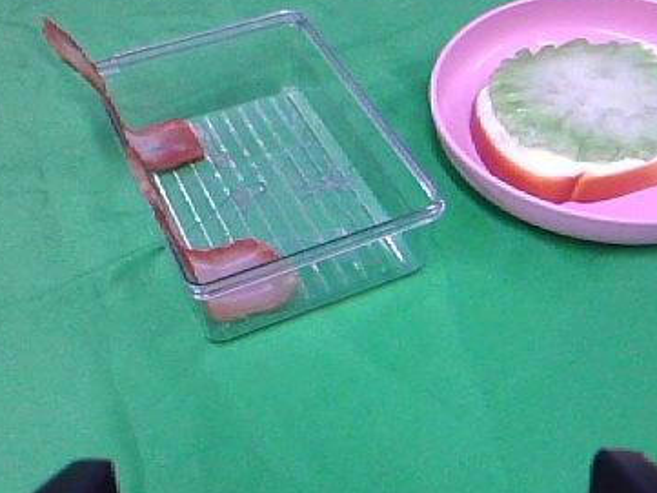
Would you say the bacon tray seen at (292, 168) lies more than 1m from where the camera is?
No.
Looking at this photo, what's the depth of the surface at (534, 210)?
Approximately 0.471m.
What's the z-distance of the surface at (301, 0) from the camera?
Approximately 0.648m.
Which is the more faraway one, the surface at (570, 397) or the surface at (610, 10)?
The surface at (610, 10).
Can you tell me which is farther away, the surface at (545, 255) or the surface at (321, 450)?
The surface at (545, 255).
In the actual world, the bacon tray seen at (292, 168) is how far from the surface at (545, 255)?
Approximately 0.154m.
Is the surface at (86, 353) less than 1m away from where the picture was taken?
Yes.
